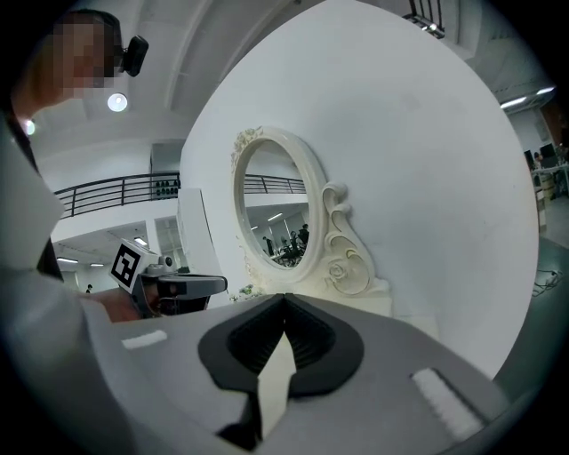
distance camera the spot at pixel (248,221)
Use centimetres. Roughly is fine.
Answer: 73 centimetres
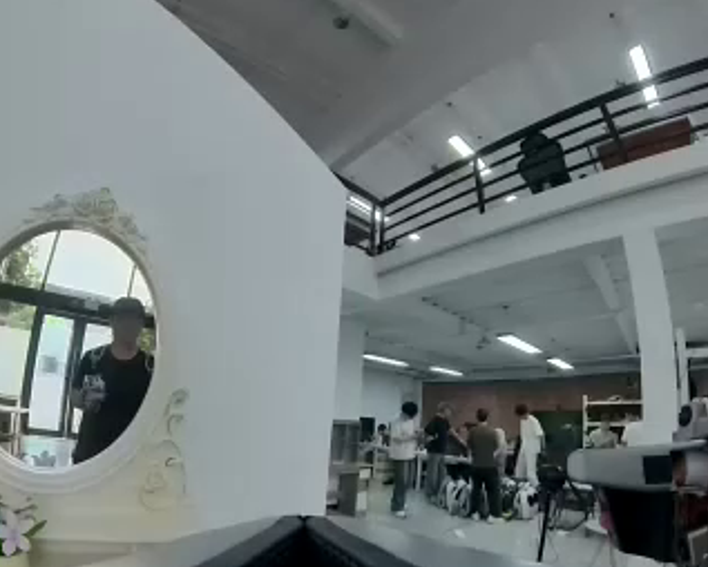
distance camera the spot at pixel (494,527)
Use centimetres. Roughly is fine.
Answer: 347 centimetres
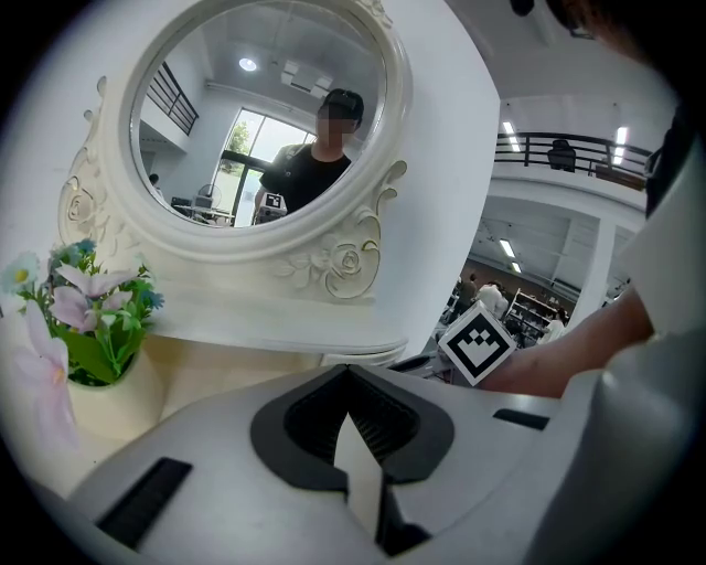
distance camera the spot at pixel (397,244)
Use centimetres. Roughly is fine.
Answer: 41 centimetres
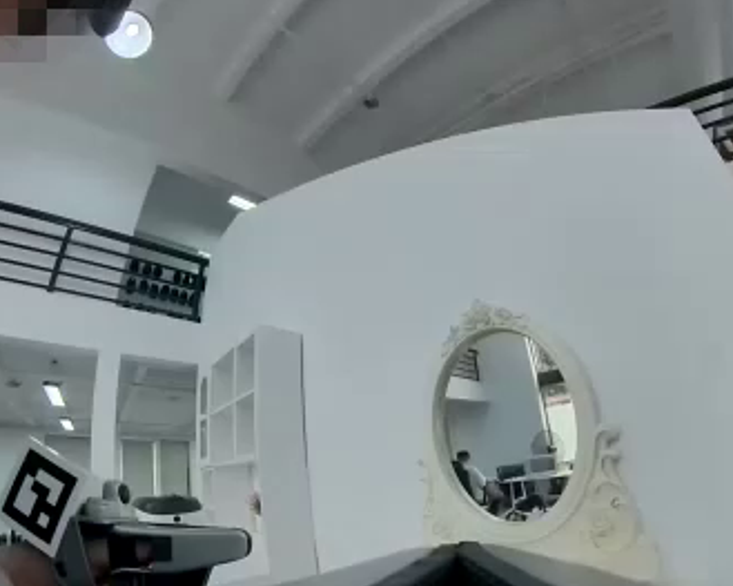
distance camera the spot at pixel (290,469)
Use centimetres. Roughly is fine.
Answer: 146 centimetres
